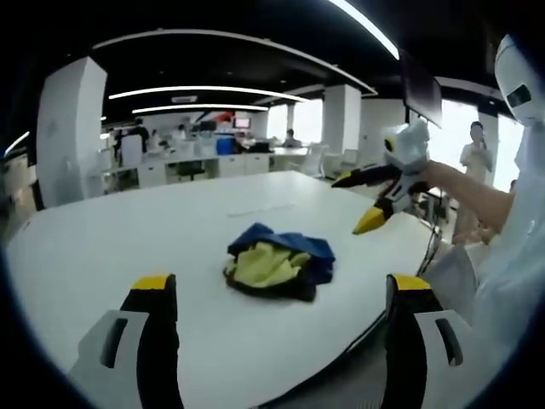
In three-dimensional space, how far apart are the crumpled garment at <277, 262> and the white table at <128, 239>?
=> around 0.497 m
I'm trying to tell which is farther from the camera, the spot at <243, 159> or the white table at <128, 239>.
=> the spot at <243, 159>
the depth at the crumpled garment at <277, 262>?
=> around 0.348 m
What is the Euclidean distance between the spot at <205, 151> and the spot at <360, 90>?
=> around 4.248 m
